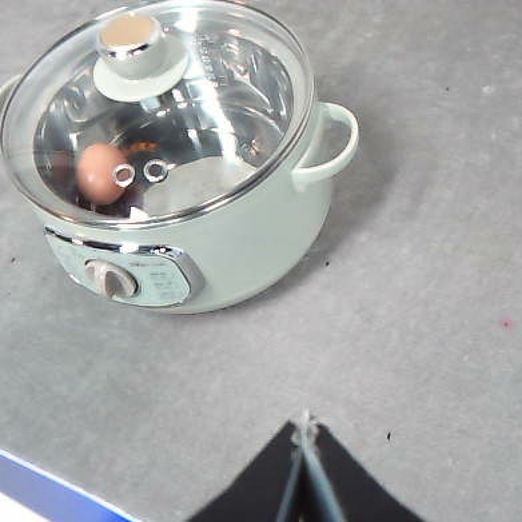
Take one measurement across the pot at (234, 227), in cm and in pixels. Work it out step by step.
Actual span: about 24.0 cm
Edges: (49, 246), (309, 58)
Span in pixels = sqrt((309 - 49)^2 + (246 - 58)^2) = 321 px
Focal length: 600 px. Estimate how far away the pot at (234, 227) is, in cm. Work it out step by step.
Depth = focal length * actual span / span in pixels = 600 * 24.0 / 321 = 44.9 cm
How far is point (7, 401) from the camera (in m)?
0.496
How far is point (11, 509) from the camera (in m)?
0.448
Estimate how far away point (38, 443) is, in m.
0.474
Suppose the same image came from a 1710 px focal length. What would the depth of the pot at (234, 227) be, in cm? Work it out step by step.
Depth = focal length * actual span / span in pixels = 1710 * 24.0 / 321 = 127.9 cm
